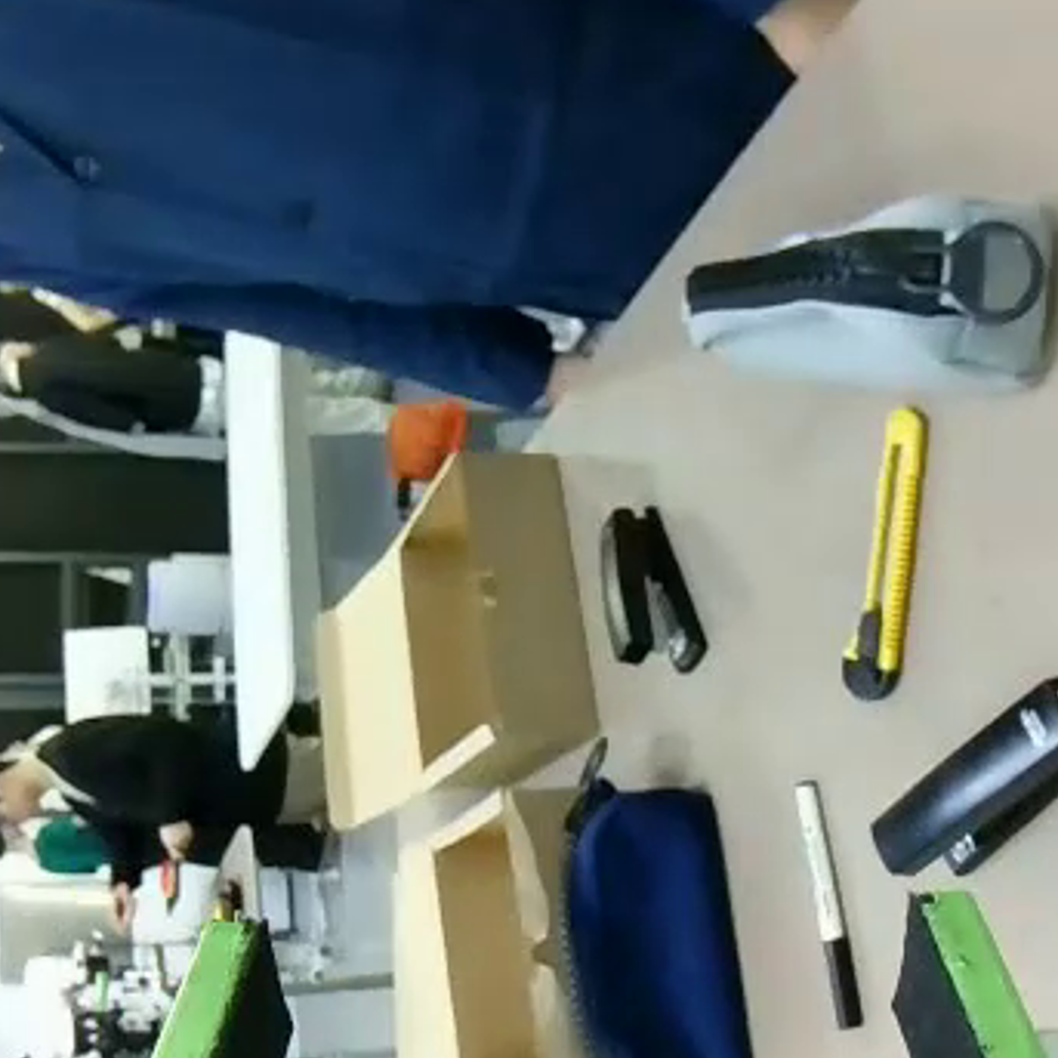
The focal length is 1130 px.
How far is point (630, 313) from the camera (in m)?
0.799
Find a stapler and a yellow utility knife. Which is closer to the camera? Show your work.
Stapler: pixel (991, 788), depth ≈ 43.0 cm
Yellow utility knife: pixel (874, 658), depth ≈ 54.4 cm
Comparison: 43.0 < 54.4
Closer: stapler
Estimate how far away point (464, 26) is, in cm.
61.8
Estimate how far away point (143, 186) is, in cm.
66.5
